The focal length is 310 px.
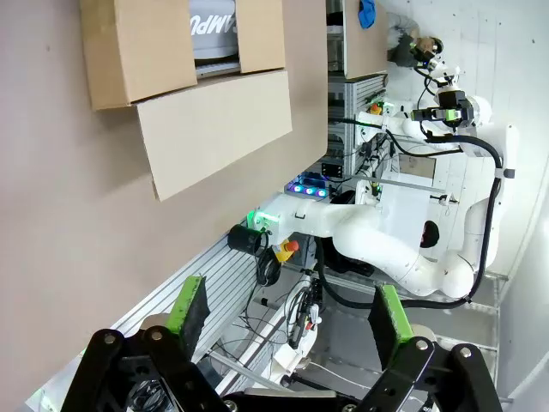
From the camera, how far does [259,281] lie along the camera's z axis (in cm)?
114.0

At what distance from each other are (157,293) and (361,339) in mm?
2800

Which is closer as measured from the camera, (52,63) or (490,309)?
(52,63)

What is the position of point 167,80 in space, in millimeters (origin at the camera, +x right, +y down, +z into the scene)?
(-128, -156, 335)

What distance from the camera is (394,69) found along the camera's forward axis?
105.58 inches

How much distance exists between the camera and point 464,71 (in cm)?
238.4

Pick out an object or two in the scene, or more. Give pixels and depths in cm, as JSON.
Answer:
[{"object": "box", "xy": [184, 69], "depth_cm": 35.7}]

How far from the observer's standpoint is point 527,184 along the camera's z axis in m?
2.485

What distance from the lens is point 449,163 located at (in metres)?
3.094

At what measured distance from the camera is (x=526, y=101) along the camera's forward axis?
7.061ft

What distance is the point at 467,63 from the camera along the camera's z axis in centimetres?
233.0

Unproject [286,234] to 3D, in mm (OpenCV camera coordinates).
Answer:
(42, 82, 1050)

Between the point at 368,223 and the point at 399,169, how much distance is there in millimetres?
2091

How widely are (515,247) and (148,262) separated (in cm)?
383.7

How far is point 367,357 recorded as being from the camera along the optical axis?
2.786 metres

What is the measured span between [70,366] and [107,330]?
0.562 m

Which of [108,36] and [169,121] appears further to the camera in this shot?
[169,121]

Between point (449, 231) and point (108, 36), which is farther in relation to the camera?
point (449, 231)
